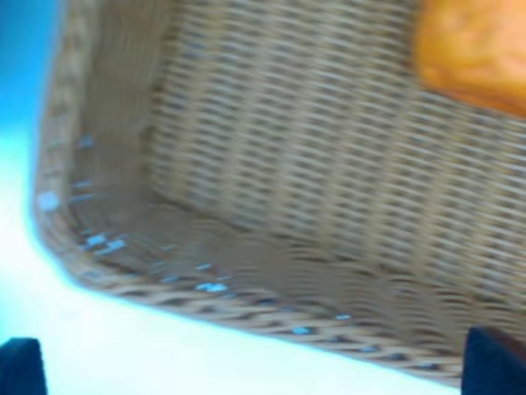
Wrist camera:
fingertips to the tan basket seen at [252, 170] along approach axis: 6.2 in
